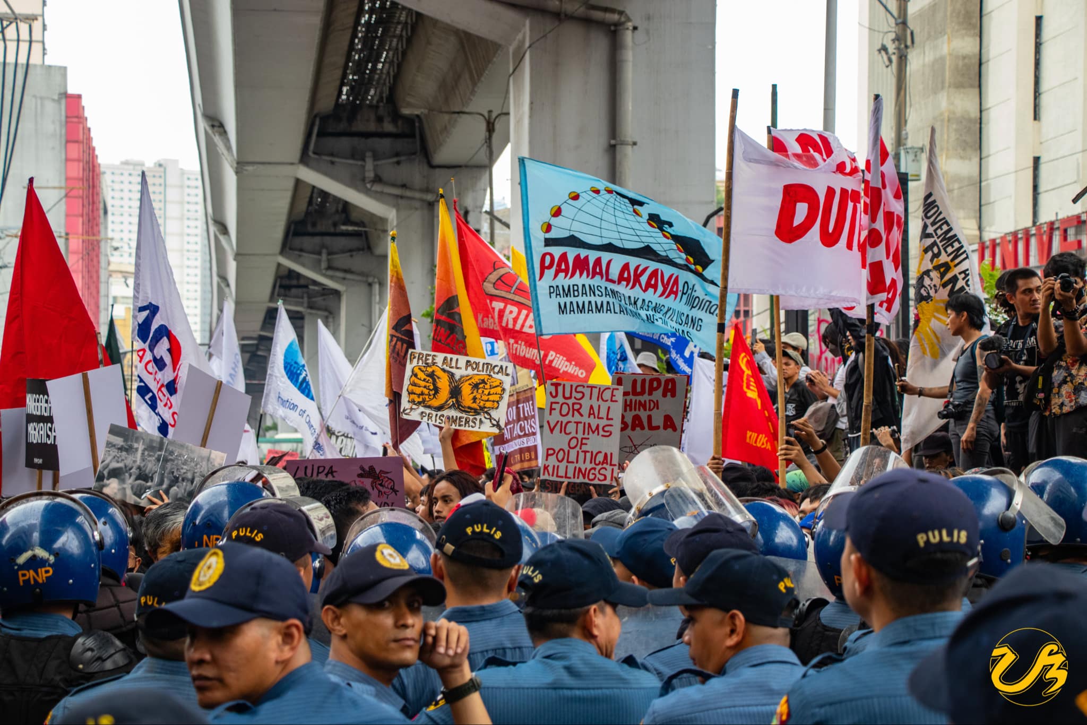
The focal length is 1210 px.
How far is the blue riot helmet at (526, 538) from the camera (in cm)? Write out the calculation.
Endpoints: (516, 514), (524, 564)
True size ≈ 20.2 cm
Size in the image = √((524 − 516)² + (564 − 514)²) = 51 px
Depth = focal length × true size ÷ size in the image = 1210 × 20.2 ÷ 51 = 479.3 cm
